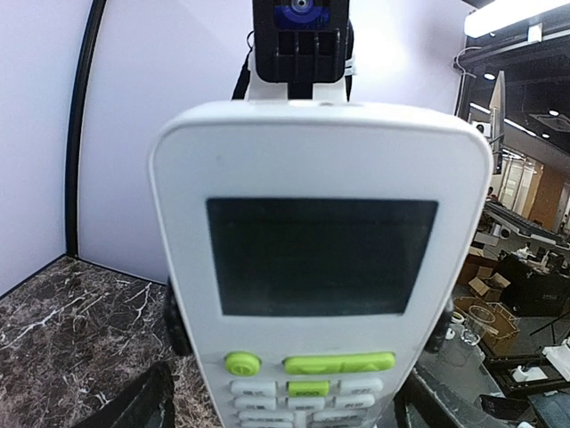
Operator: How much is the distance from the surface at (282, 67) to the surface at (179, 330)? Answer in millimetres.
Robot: 99 millimetres
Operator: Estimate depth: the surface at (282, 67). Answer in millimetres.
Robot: The depth is 110 millimetres.
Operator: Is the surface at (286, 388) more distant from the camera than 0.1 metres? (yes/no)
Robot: no
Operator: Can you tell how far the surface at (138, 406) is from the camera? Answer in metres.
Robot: Its depth is about 0.063 metres.
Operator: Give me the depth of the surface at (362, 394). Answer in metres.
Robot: Somewhere near 0.074 metres.
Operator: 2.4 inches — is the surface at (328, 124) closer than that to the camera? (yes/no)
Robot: yes
